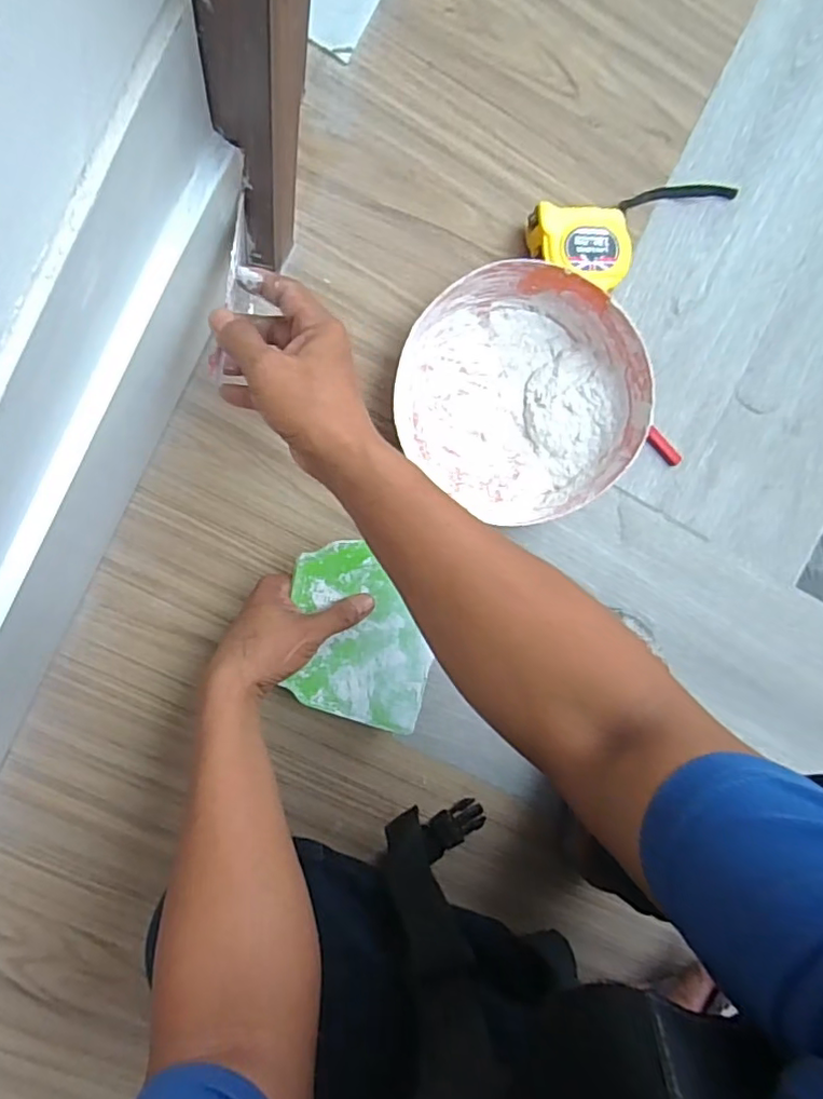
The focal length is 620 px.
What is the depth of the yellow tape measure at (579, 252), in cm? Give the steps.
Opposite edges: (526, 246), (632, 246)
True span ≈ 9.3 cm
Apparent span = 632 - 526 = 106 px
Depth = focal length · true span / apparent span = 620 · 9.3 / 106 = 54.4 cm
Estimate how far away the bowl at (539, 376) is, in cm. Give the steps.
Opposite edges: (522, 258), (522, 527)
True span ≈ 23.2 cm
Apparent span = 527 - 258 = 269 px
Depth = focal length · true span / apparent span = 620 · 23.2 / 269 = 53.5 cm
